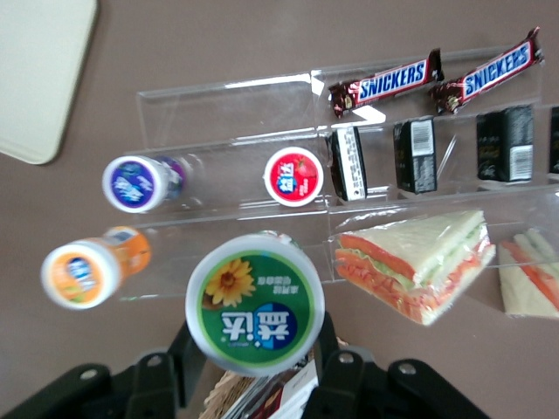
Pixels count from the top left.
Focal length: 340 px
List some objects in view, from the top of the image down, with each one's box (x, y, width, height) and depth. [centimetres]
- white plastic tray: [0, 0, 98, 164], 46.3 cm
- snickers chocolate bar: [429, 27, 115, 87], 41.3 cm
- snickers chocolate bar: [328, 49, 116, 69], 42.0 cm
- clear plastic display rack: [117, 57, 442, 244], 47.1 cm
- black small box: [476, 106, 58, 76], 32.5 cm
- black small box: [393, 118, 45, 76], 32.6 cm
- wrapped sandwich: [335, 210, 160, 115], 23.2 cm
- wrapped sandwich: [499, 229, 60, 89], 42.2 cm
- wicker basket: [199, 338, 149, 81], 48.8 cm

